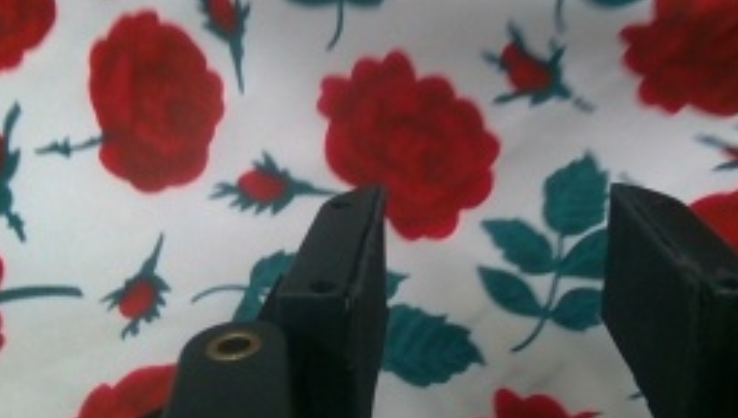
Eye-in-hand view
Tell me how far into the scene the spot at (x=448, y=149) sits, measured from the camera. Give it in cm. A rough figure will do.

18 cm.

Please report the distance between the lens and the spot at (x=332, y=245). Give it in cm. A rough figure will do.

9 cm.

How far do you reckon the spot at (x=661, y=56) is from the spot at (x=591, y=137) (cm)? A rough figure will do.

3 cm.

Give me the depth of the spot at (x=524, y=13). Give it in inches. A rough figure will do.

7 in.

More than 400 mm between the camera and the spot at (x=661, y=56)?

No.

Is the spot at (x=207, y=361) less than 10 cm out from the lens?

Yes.

